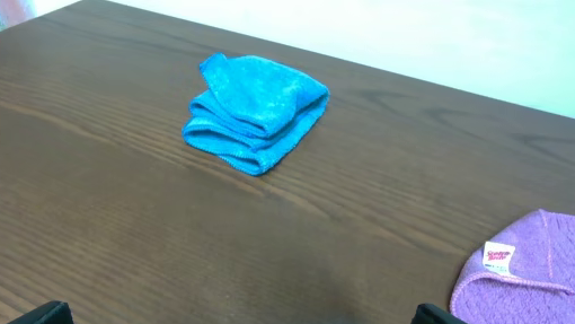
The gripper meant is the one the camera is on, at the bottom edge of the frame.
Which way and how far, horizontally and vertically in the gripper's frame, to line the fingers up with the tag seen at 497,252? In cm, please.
21.5 centimetres right, 10.4 centimetres down
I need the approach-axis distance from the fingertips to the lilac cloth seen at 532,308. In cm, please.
13.7 centimetres
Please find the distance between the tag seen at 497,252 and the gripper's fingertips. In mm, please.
297 millimetres
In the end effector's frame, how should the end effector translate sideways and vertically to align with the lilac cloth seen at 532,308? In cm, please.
22.3 centimetres right, 12.7 centimetres down
